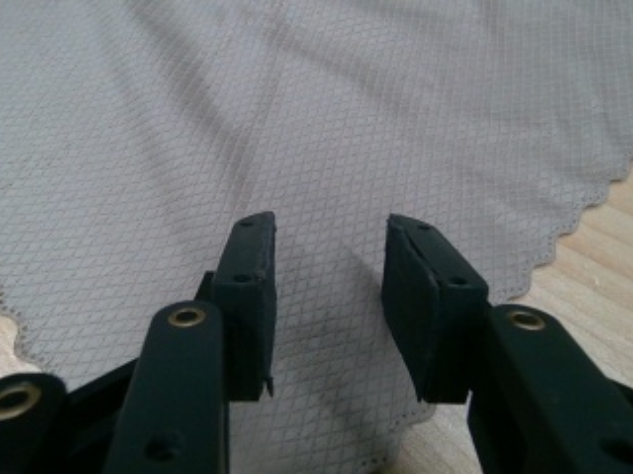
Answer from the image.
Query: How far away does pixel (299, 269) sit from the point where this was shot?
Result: Approximately 11.4 centimeters
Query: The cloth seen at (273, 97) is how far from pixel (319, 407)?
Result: Approximately 9.6 centimeters
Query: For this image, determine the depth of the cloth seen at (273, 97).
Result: Approximately 14.1 centimeters
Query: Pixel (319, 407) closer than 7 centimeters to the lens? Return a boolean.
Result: False
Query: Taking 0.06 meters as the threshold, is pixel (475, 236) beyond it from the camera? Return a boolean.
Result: True
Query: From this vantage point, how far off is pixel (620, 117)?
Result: Approximately 14.5 centimeters
